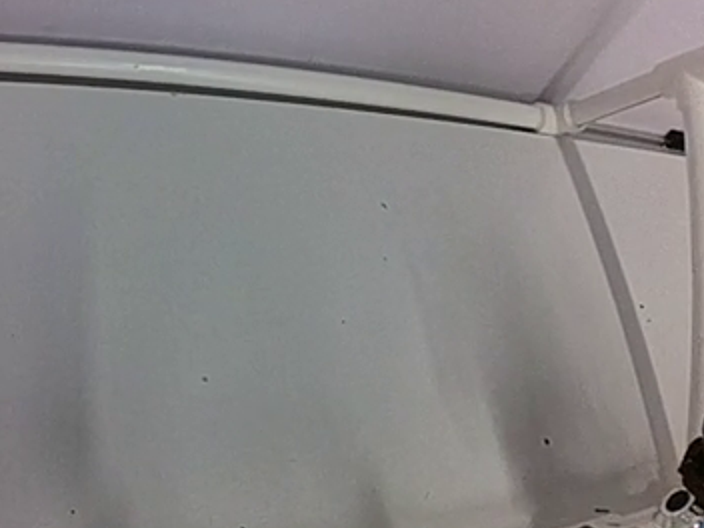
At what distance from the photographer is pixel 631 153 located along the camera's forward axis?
72.6 centimetres

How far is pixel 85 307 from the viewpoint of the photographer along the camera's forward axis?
1.337 feet

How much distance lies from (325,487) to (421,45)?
390mm

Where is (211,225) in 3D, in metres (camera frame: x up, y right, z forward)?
(0.027, -0.099, 0.474)

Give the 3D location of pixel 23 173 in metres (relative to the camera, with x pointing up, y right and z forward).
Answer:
(0.062, -0.228, 0.434)

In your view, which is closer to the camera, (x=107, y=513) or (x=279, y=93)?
(x=107, y=513)

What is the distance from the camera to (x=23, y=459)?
348 mm

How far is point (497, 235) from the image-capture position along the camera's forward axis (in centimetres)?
57.7

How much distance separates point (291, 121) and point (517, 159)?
0.228 meters

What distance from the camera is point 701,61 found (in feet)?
1.629

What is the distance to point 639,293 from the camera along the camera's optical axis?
618mm

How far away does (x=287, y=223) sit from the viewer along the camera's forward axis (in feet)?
1.641

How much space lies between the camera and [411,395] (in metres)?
0.470

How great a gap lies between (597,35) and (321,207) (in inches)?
13.28

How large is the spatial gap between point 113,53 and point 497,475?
43.5 cm

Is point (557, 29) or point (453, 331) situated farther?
point (557, 29)

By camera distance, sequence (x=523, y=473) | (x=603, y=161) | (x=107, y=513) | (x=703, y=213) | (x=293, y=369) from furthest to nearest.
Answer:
(x=603, y=161)
(x=703, y=213)
(x=523, y=473)
(x=293, y=369)
(x=107, y=513)

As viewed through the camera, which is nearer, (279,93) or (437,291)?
(437,291)

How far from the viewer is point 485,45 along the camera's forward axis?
60.5 centimetres

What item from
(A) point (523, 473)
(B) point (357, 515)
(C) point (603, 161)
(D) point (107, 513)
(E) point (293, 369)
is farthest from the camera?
(C) point (603, 161)

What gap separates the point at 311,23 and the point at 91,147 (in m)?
0.210

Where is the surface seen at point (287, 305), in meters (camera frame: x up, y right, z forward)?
(-0.028, -0.044, 0.466)

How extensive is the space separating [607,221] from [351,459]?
374 millimetres
